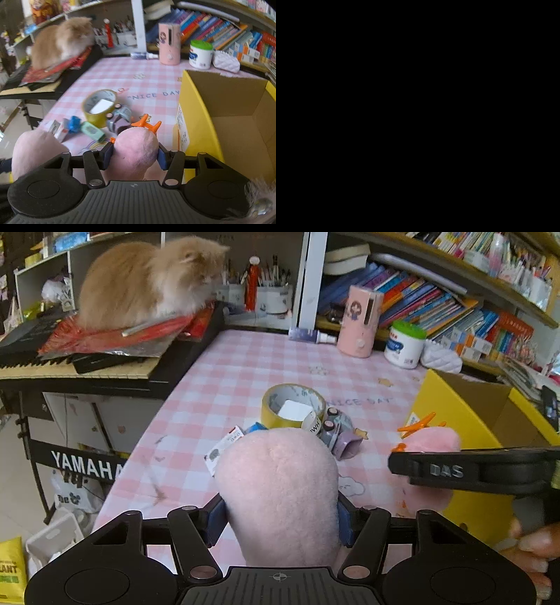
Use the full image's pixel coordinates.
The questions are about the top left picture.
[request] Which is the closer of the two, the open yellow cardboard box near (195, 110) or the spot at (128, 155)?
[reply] The spot at (128, 155)
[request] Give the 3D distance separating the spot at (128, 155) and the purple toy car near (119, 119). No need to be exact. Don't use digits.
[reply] One hundred forty-five millimetres
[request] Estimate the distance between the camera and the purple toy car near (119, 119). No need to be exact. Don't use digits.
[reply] Two hundred forty-eight millimetres
